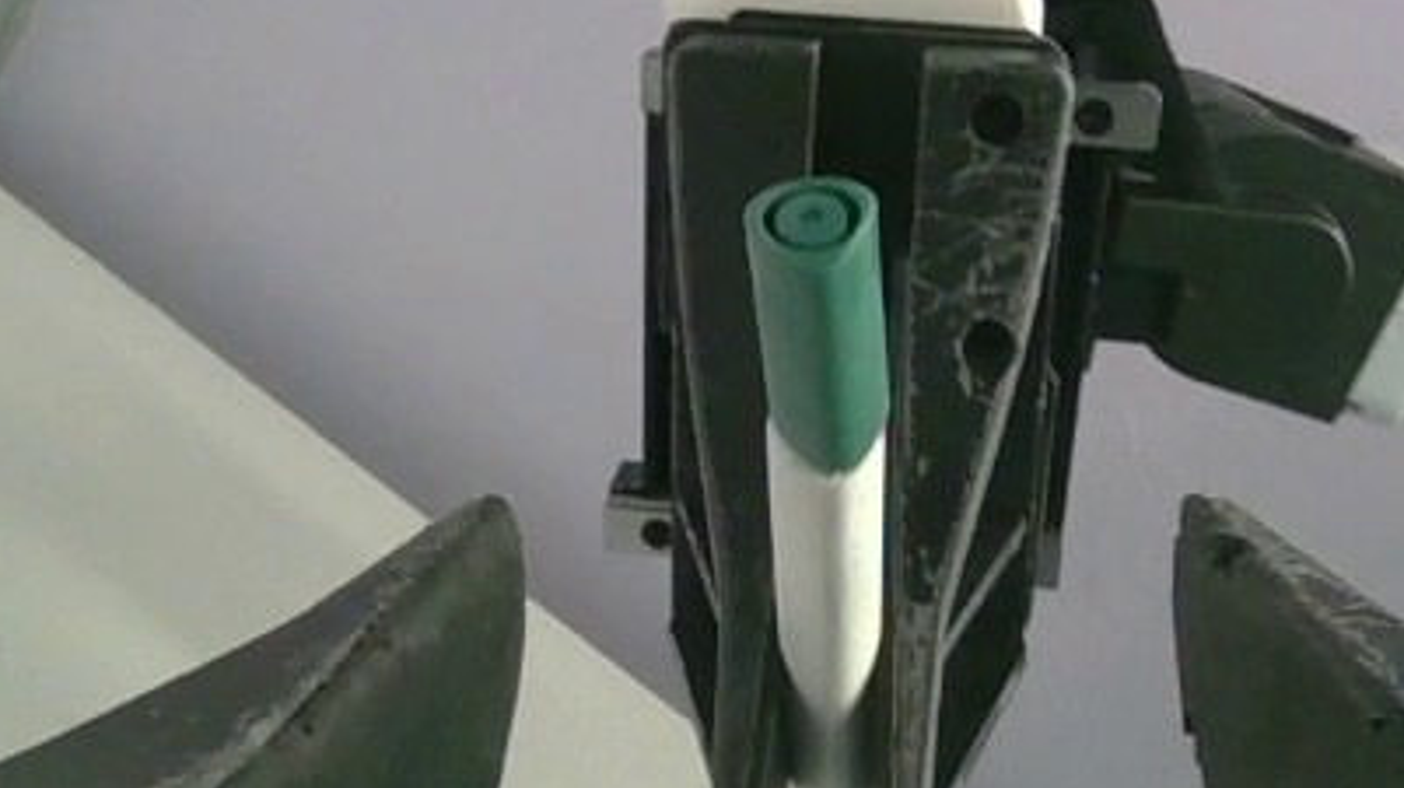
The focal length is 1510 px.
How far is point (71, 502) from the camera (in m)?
0.626
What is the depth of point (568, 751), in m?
0.682
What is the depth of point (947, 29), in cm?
22.8
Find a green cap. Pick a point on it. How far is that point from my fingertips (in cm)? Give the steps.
Where the fingertips would meet: pixel (846, 538), depth ≈ 14.9 cm
Green cap: pixel (807, 222), depth ≈ 13.5 cm
Forward = object depth - fingertip depth = 13.5 - 14.9 = -1.4 cm
Right of the fingertips ≈ -0.3 cm
Down from the fingertips ≈ -3.0 cm
Total distance = sqrt(forward^2 + right^2 + down^2) = sqrt((-1.4)^2 + (-0.3)^2 + (-3.0)^2) = 3.3 cm
